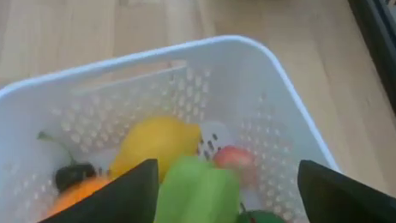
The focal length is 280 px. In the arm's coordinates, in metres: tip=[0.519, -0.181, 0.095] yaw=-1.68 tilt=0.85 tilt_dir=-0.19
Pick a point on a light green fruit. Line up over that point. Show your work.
Light green fruit: at (193, 214)
Going straight down, the gripper lands at: (208, 204)
Error right in the image ≈ -0.008 m
Error up in the image ≈ -0.005 m
Image right, in the arm's axes = (cos(yaw), sin(yaw)) = (cos(-1.68), sin(-1.68)) = (-0.109, -0.994)
Image up, in the arm's axes = (-sin(yaw), cos(yaw)) = (0.994, -0.109)
Move = error right × image right + error up × image up = -0.008 × (-0.109, -0.994) + (-0.005) × (0.994, -0.109) = (-0.004, 0.008) m
New position = tip + move = (0.519, -0.181) + (-0.004, 0.008) = (0.515, -0.173) m
Length of the move = √((-0.004)² + 0.008²) = 0.009 m
Lined up before the move (within 0.02 m)? 0.009 < 0.02, so yes
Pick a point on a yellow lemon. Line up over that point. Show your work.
Yellow lemon: at (155, 143)
Going straight down, the gripper lands at: (208, 204)
Error right in the image ≈ -0.031 m
Error up in the image ≈ 0.037 m
Image right, in the arm's axes = (cos(yaw), sin(yaw)) = (cos(-1.68), sin(-1.68)) = (-0.109, -0.994)
Image up, in the arm's axes = (-sin(yaw), cos(yaw)) = (0.994, -0.109)
Move = error right × image right + error up × image up = -0.031 × (-0.109, -0.994) + 0.037 × (0.994, -0.109) = (0.040, 0.027) m
New position = tip + move = (0.519, -0.181) + (0.040, 0.027) = (0.559, -0.154) m
Length of the move = √(0.040² + 0.027²) = 0.048 m
Lined up before the move (within 0.02 m)? 0.048 ≥ 0.02, so no
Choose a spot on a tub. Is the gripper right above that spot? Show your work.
Tub: at (27, 106)
Going straight down, the gripper lands at: (208, 204)
Error right in the image ≈ -0.093 m
Error up in the image ≈ 0.039 m
Image right, in the arm's axes = (cos(yaw), sin(yaw)) = (cos(-1.68), sin(-1.68)) = (-0.109, -0.994)
Image up, in the arm's axes = (-sin(yaw), cos(yaw)) = (0.994, -0.109)
Move = error right × image right + error up × image up = -0.093 × (-0.109, -0.994) + 0.039 × (0.994, -0.109) = (0.049, 0.088) m
New position = tip + move = (0.519, -0.181) + (0.049, 0.088) = (0.568, -0.093) m
Length of the move = √(0.049² + 0.088²) = 0.101 m
Lined up (within 0.02 m)? 0.101 ≥ 0.02, so no
